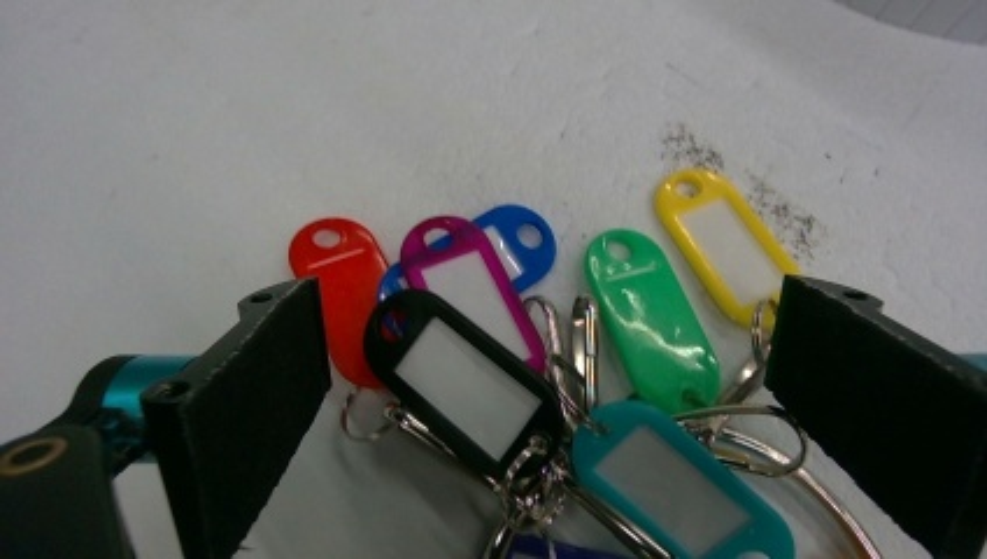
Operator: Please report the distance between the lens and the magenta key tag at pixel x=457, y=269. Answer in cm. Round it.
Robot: 12 cm.
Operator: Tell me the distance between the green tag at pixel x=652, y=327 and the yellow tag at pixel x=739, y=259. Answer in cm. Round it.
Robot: 3 cm.
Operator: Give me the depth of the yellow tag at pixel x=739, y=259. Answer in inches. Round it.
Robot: 5 in.
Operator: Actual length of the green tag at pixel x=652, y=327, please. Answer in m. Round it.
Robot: 0.05 m.
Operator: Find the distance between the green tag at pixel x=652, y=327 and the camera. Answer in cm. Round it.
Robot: 12 cm.
